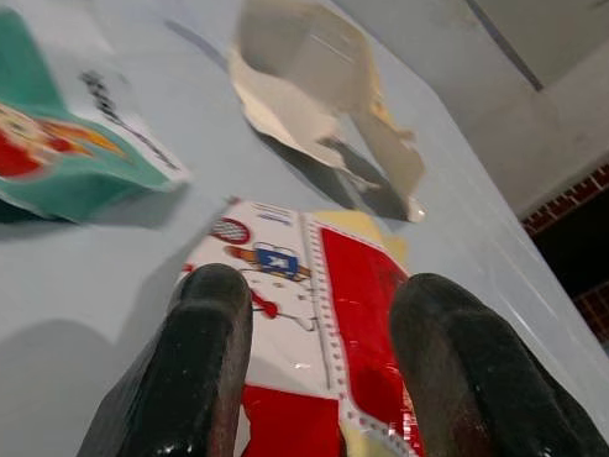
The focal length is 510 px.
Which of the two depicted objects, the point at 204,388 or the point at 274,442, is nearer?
the point at 204,388

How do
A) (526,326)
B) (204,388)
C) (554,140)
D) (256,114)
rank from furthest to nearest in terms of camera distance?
(554,140) → (526,326) → (256,114) → (204,388)

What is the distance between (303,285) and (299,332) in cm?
2.0

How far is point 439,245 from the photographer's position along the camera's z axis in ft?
1.019

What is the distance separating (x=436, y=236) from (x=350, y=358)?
20.5cm

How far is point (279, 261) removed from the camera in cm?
15.0

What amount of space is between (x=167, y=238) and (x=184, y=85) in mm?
97

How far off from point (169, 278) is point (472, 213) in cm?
36.6

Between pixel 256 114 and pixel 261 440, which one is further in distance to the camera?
pixel 256 114

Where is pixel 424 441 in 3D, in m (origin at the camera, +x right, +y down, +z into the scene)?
(0.022, 0.039, 0.091)

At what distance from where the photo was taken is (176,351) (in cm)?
6.8

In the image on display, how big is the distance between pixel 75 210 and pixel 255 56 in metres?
0.170

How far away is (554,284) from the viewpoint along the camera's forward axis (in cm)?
50.9

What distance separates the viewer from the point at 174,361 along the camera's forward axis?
0.217ft

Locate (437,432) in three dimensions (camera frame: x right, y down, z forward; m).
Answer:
(0.022, 0.033, 0.080)

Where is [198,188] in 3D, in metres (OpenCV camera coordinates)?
(-0.036, -0.013, 0.169)

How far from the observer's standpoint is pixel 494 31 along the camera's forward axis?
800 mm

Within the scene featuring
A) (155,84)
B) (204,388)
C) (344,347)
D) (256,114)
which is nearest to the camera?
(204,388)

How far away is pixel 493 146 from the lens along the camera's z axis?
929mm

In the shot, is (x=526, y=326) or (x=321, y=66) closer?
(x=321, y=66)

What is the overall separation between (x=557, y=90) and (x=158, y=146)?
90.2cm

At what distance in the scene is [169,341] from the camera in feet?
0.233

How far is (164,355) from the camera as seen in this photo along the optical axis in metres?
0.068
